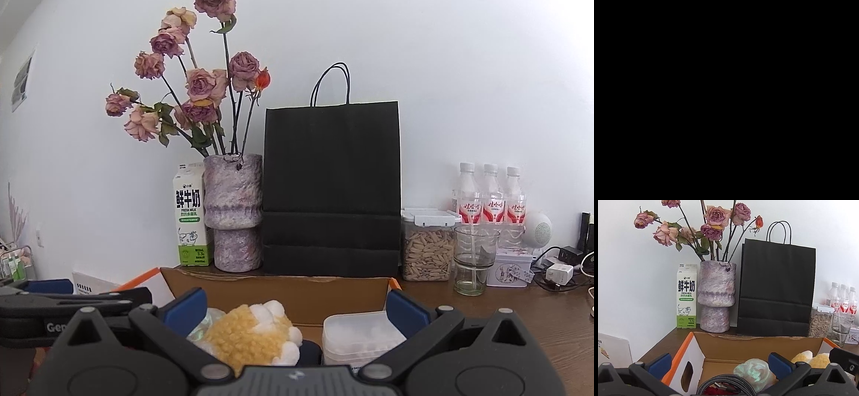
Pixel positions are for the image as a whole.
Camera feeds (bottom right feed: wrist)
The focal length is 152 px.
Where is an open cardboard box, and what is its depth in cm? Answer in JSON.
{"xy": [699, 342], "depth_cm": 32.7}
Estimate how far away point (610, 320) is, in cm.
71.4
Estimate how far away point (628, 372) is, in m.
0.08
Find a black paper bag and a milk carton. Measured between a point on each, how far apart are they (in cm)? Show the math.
Black paper bag: at (776, 290), depth ≈ 46.4 cm
Milk carton: at (686, 296), depth ≈ 52.0 cm
Offset across the image ≈ 29.9 cm
Depth offset = 52.0 − 46.4 = 5.6 cm
Straight-line distance = √(offset across the image² + depth offset²) = √(29.9² + 5.6²) = 30.4 cm
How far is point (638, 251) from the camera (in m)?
0.60
